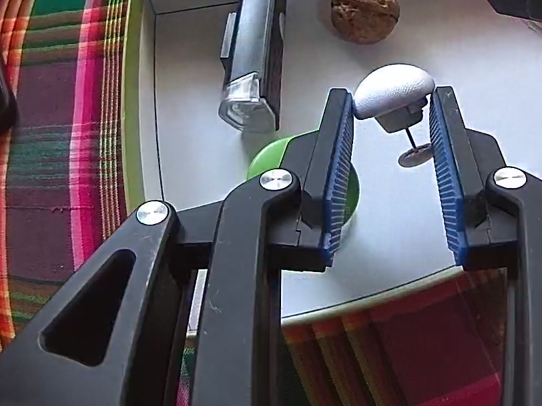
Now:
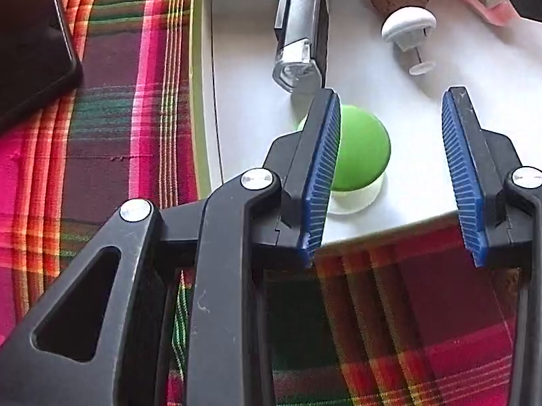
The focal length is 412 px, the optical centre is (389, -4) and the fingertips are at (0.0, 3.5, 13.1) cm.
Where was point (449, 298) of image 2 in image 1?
[432, 357]
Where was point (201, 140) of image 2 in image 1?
[139, 190]
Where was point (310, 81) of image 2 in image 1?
[262, 119]
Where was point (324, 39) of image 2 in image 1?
[277, 69]
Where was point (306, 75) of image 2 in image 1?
[257, 112]
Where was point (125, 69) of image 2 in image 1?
[61, 104]
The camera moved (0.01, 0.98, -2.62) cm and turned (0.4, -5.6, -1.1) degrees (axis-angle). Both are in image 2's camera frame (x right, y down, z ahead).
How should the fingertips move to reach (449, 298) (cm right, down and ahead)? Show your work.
In image 1: (432, 357)
Lens distortion: too large to triangulate
Depth: about 12.2 cm
Right of the camera: about 2.2 cm
Down from the camera: about 11.3 cm
From the fingertips = (right, down, depth) - fingertips = (2.2, 11.3, 12.2) - (0.0, 3.5, 13.1) = (2.2, 7.8, -0.9) cm
If I closed now, would that point be between the fingertips? no
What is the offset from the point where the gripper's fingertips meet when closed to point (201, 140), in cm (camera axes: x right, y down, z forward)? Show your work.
In image 1: (139, 190)
Lens distortion: too large to triangulate
Depth: about 12.8 cm
Right of the camera: about -6.6 cm
Down from the camera: about 5.1 cm
From the fingertips = (right, down, depth) - fingertips = (-6.6, 5.1, 12.8) - (0.0, 3.5, 13.1) = (-6.6, 1.6, -0.3) cm
If I closed now, would that point be between the fingertips? no
